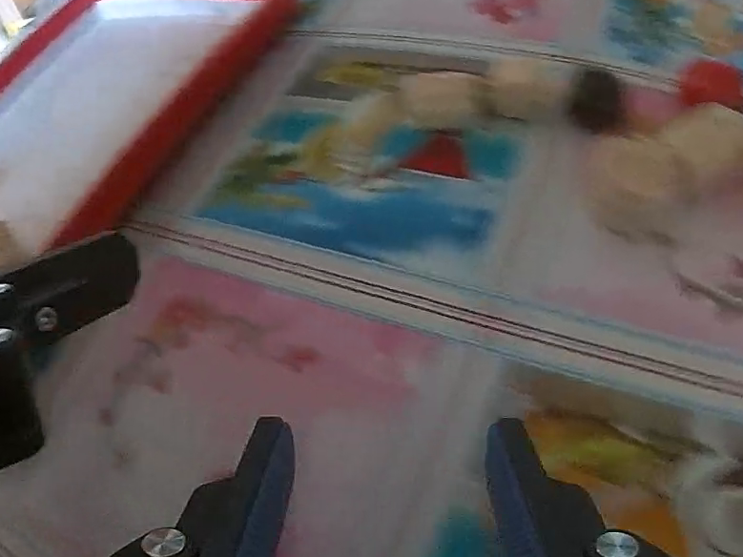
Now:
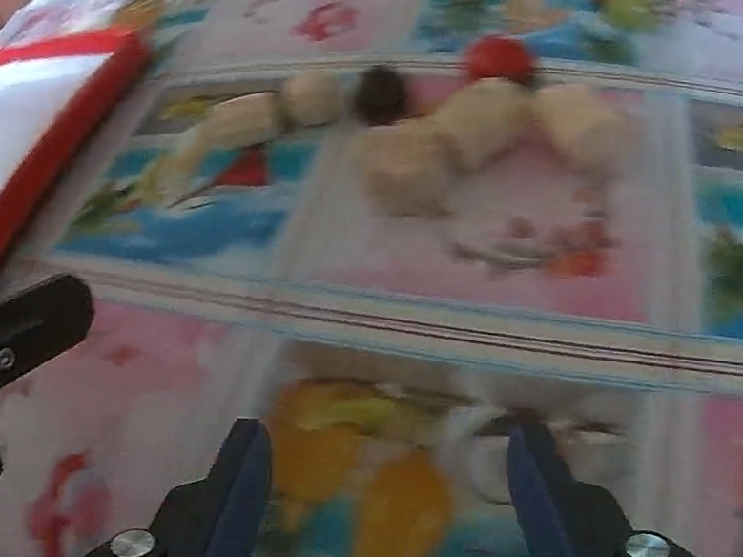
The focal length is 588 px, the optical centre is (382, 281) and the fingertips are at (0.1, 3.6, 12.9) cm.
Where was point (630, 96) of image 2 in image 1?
out of view
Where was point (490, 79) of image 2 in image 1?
[717, 106]
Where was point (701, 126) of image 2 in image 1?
out of view
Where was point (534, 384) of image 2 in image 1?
out of view
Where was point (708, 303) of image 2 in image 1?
out of view
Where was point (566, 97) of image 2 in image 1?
out of view
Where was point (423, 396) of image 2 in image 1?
[658, 440]
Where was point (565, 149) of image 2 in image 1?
out of view
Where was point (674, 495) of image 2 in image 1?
out of view
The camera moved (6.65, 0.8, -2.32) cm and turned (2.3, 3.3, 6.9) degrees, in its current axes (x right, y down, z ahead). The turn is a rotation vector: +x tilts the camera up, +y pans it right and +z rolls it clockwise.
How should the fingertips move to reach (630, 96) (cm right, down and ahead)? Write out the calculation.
In image 1: out of view, so can't triangulate
Estimated depth ≈ 24.5 cm
Right of the camera ≈ 11.5 cm
Down from the camera ≈ -8.5 cm
Offset = (right, down, depth) - fingertips = (11.5, -8.5, 24.5) - (0.1, 3.6, 12.9) = (11.4, -12.1, 11.6) cm
Between the fingers? no
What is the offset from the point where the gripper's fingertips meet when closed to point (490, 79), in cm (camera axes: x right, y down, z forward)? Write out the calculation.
In image 1: (717, 106)
Lens distortion: too large to triangulate
Estimated depth ≈ 22.6 cm
Right of the camera ≈ 4.4 cm
Down from the camera ≈ -8.2 cm
Offset = (right, down, depth) - fingertips = (4.4, -8.2, 22.6) - (0.1, 3.6, 12.9) = (4.3, -11.8, 9.7) cm
Between the fingers? no
